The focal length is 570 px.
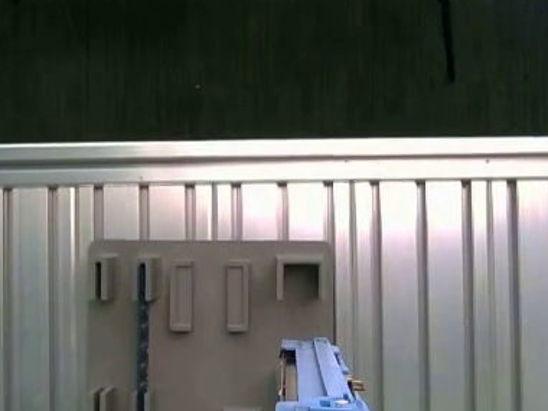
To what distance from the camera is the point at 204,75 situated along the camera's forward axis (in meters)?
1.340

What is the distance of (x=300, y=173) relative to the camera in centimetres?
49.5

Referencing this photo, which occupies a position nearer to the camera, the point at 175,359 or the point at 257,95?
the point at 175,359

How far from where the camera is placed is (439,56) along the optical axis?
1.337 meters

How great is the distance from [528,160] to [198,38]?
39.49 inches

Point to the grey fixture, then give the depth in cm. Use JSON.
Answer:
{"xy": [208, 365], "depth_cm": 47.3}

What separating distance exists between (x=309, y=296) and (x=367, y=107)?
0.920 m

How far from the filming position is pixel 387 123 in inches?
52.15

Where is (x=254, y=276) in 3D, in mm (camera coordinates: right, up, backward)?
(-16, -60, -479)

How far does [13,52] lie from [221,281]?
1121 millimetres

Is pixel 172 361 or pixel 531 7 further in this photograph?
pixel 531 7

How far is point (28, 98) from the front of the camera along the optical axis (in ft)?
4.415

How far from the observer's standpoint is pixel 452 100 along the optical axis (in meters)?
1.329

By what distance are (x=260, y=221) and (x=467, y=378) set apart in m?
0.224

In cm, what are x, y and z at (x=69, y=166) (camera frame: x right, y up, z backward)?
(-17.7, 3.3, -50.0)

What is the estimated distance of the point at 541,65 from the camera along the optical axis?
4.388 feet

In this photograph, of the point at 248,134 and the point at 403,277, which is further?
the point at 248,134

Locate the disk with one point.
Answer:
[323, 408]

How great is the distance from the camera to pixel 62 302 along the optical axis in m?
0.488
